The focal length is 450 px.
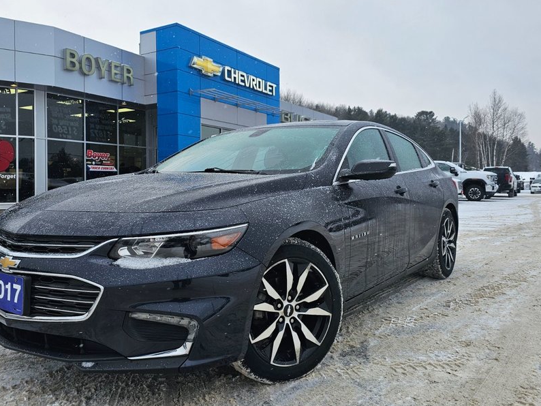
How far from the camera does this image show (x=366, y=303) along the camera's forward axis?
376 centimetres

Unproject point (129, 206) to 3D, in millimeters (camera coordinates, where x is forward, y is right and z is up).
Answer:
(2121, -673, -18)

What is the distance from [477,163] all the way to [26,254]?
2726 inches

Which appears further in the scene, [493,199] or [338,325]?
[493,199]

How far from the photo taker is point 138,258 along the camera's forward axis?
1.92 metres

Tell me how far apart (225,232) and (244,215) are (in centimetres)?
15

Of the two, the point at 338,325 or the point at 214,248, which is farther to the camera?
the point at 338,325

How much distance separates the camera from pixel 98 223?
6.55 ft

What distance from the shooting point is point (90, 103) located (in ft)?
56.1

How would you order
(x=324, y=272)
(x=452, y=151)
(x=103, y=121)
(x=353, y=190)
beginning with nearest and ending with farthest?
(x=324, y=272)
(x=353, y=190)
(x=103, y=121)
(x=452, y=151)

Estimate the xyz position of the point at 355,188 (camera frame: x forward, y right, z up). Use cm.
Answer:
(301, 56, 10)

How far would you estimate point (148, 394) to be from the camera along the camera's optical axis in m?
2.21

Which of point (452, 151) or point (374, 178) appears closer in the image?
point (374, 178)

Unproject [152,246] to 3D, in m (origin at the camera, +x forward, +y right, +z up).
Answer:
(1.94, -0.51, -0.19)

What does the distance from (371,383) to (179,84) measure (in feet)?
54.2

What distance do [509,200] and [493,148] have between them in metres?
47.2

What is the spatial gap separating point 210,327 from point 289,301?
0.52m

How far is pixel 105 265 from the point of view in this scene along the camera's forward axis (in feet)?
6.19

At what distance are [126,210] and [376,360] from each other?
5.48 ft

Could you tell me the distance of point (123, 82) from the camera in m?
17.0

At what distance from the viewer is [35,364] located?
2.53 m

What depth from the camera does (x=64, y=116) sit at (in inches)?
637

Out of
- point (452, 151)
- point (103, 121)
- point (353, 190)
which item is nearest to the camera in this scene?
point (353, 190)
